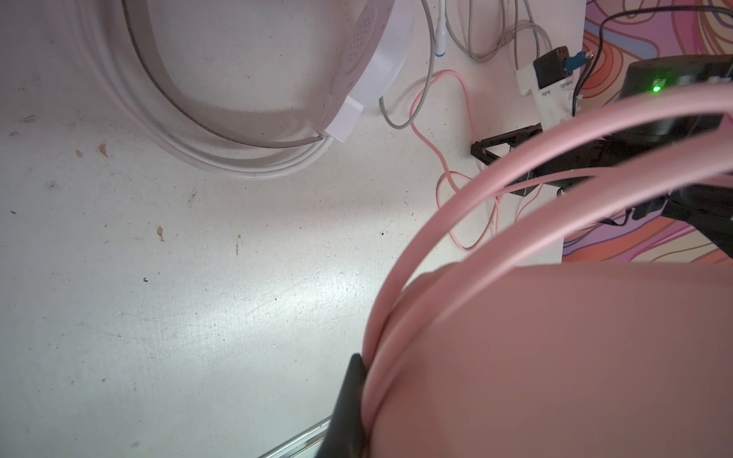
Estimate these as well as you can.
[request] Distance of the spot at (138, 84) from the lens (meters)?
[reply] 0.185 m.
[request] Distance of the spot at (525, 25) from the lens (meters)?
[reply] 0.435 m.
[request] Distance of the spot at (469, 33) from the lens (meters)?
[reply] 0.362 m.
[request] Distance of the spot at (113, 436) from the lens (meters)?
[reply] 0.203 m.
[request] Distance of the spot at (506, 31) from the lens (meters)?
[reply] 0.410 m.
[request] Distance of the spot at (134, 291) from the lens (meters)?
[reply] 0.198 m.
